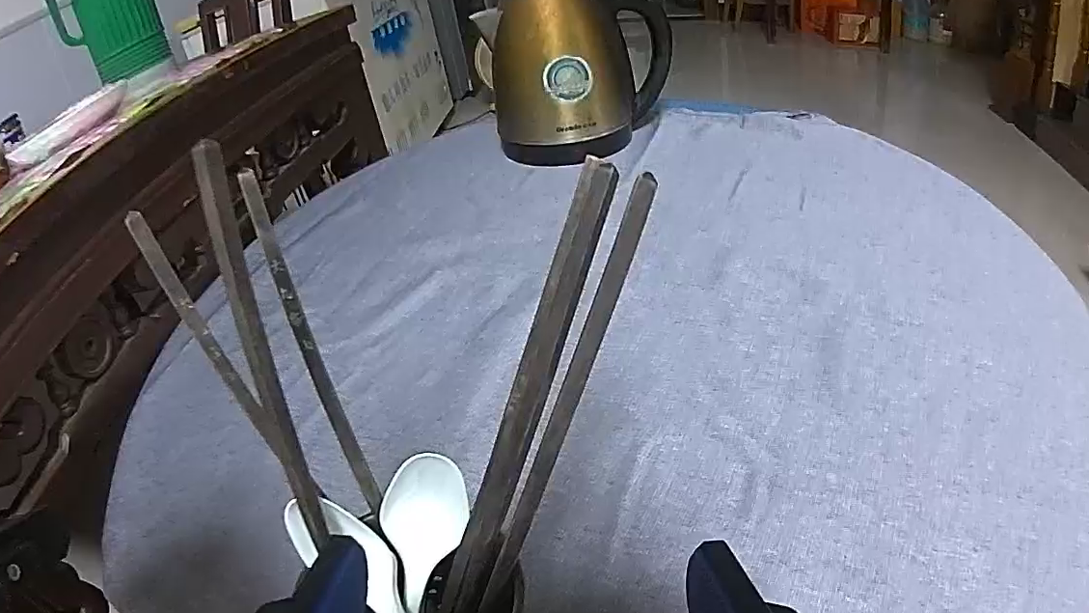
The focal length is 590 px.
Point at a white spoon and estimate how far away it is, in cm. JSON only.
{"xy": [423, 516], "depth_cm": 20.0}
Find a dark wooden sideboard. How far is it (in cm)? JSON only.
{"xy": [38, 359], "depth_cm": 37.5}
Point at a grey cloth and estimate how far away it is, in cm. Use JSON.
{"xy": [847, 376], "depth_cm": 34.8}
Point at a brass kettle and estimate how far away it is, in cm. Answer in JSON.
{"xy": [568, 97], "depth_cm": 57.3}
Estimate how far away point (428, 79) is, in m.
2.269
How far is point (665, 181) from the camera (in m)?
0.564
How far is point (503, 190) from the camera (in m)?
0.602
